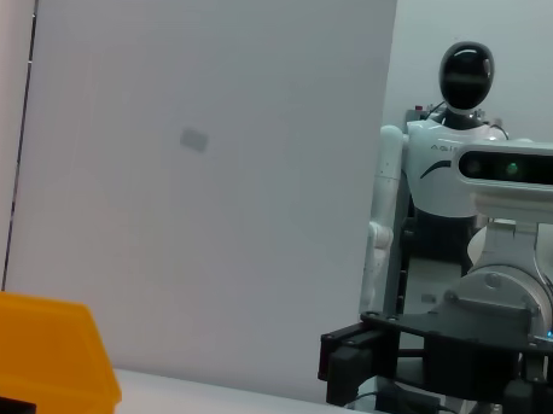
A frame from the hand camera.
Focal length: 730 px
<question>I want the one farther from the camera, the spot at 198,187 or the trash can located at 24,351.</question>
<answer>The spot at 198,187</answer>
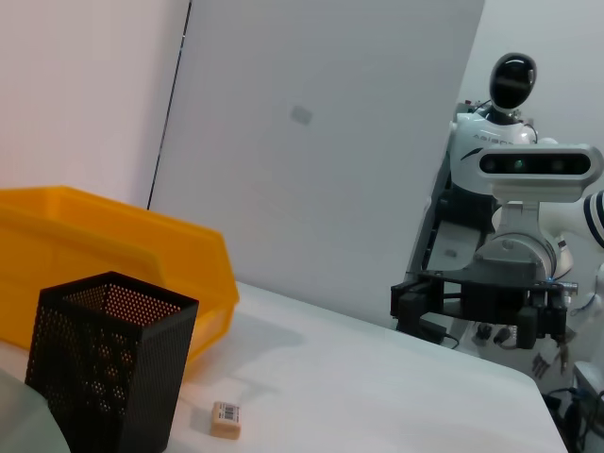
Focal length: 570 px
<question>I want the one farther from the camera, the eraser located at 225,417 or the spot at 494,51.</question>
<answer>The spot at 494,51</answer>
